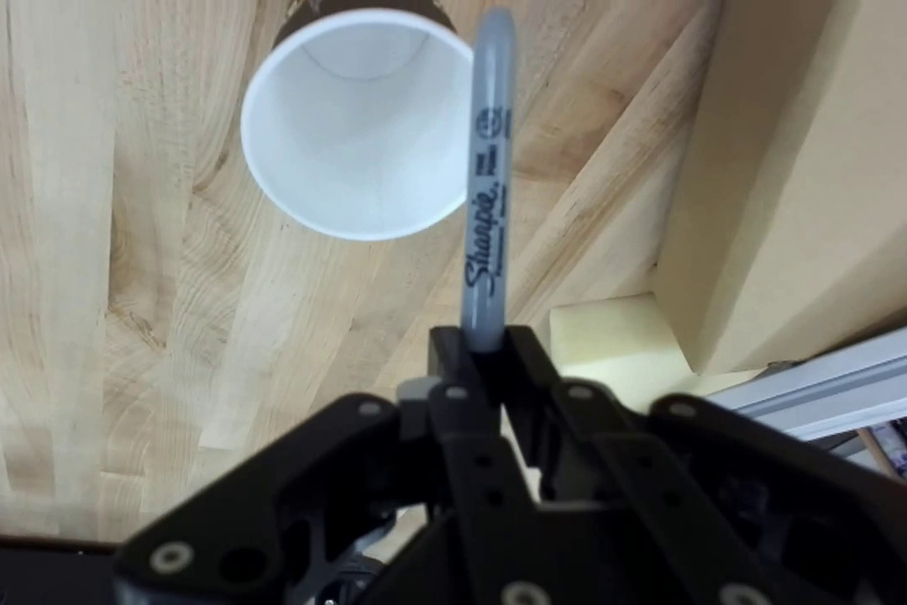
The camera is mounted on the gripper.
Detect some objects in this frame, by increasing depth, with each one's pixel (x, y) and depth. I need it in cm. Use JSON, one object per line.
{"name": "white paper cup", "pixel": [354, 123], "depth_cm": 28.8}
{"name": "pale yellow block", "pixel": [627, 345], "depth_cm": 43.1}

